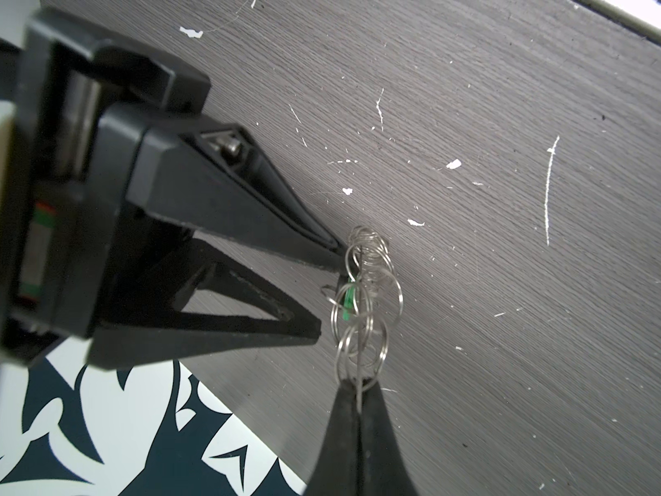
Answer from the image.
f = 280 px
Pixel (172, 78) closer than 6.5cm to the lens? Nope
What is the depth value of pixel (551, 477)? Approximately 0.283m.
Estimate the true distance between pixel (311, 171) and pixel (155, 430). About 0.558m, straight-line.
